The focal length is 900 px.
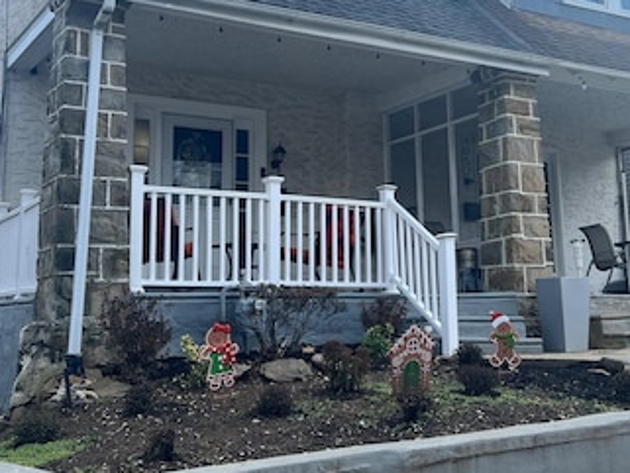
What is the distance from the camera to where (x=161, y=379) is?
23.3 feet

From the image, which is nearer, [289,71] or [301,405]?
[301,405]

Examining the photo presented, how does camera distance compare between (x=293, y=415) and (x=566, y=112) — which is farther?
(x=566, y=112)

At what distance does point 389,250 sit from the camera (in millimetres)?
8856

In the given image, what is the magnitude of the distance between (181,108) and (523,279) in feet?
14.9

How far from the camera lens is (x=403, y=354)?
5976 mm

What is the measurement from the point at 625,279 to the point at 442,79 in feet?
11.5

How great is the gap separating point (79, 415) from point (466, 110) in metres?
7.04

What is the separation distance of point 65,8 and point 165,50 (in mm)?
2437

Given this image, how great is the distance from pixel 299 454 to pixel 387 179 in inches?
318

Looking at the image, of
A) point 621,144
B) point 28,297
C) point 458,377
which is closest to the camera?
point 458,377

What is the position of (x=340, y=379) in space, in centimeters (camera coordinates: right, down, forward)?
(19, 99, 645)

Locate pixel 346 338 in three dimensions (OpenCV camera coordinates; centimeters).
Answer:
(30, 93, 847)

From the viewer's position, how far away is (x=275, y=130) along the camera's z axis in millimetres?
11655

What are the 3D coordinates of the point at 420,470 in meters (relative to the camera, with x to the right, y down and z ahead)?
(0.53, 1.16, 4.61)

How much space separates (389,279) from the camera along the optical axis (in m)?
8.84

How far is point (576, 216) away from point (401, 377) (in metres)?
8.87

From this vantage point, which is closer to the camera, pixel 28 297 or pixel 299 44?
pixel 28 297

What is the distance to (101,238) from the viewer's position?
757 cm

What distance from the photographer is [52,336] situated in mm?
7244

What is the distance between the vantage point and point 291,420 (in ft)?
18.7

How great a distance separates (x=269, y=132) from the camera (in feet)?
38.1

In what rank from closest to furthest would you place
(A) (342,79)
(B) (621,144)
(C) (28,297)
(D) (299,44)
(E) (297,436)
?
1. (E) (297,436)
2. (C) (28,297)
3. (D) (299,44)
4. (A) (342,79)
5. (B) (621,144)
